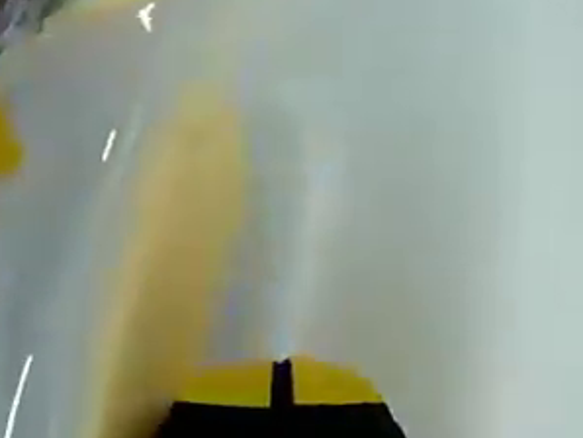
Which lies at the greater depth: the spot at pixel [368, 208] or the spot at pixel [470, 394]?
The spot at pixel [368, 208]
How far into the scene is the spot at pixel [220, 126], counting from the camera? In cm, please.
About 18.8 centimeters
Report the depth value at the spot at pixel [564, 157]. In cm, please.
About 12.6 centimeters
